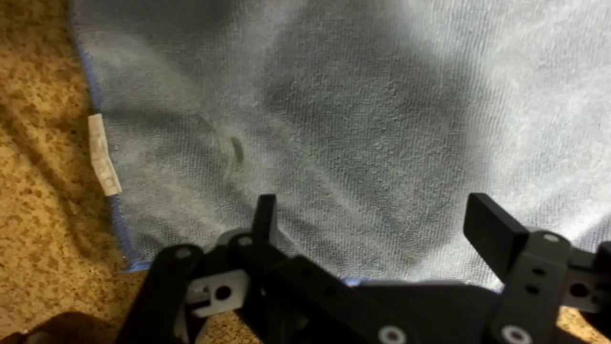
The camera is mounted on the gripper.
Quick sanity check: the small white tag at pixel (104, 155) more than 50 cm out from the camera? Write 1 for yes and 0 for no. 0
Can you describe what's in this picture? A gray cloth with blue edging and a small pale tag lies on a speckled tan surface, with a black gripper visible at the bottom of the view.
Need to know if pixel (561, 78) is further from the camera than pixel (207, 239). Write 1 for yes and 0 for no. 0
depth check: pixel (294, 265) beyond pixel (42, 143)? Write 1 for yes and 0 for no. 0
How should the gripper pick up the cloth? Pinch a bit of the fabric gently between the fingers and lift slowly, without pressing hard into the surface underneath.
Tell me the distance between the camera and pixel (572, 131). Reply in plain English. I'd estimate 18.8 cm.
